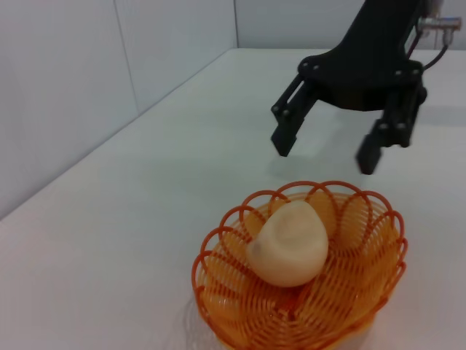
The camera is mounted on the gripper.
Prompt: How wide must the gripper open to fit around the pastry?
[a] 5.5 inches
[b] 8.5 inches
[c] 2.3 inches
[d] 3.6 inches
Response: [c] 2.3 inches

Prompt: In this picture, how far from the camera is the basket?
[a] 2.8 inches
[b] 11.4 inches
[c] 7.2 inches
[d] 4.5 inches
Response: [b] 11.4 inches

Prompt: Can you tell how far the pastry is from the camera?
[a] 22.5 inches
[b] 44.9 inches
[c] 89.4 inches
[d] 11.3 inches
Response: [d] 11.3 inches

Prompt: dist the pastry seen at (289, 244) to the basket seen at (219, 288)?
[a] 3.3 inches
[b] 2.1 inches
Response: [b] 2.1 inches

